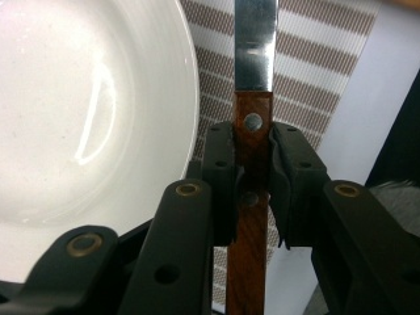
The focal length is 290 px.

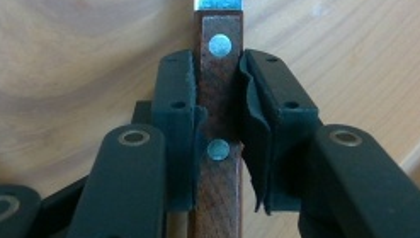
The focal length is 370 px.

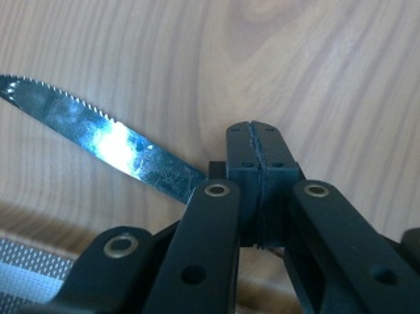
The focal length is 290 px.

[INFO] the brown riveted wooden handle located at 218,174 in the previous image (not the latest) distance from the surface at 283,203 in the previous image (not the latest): 1.9 cm
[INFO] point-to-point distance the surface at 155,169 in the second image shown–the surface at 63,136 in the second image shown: 5.2 cm
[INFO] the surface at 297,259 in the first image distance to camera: 17.7 cm
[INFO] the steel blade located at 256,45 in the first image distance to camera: 9.4 cm
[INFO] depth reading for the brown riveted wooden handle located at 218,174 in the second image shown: 9.7 cm
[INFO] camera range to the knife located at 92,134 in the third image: 11.1 cm
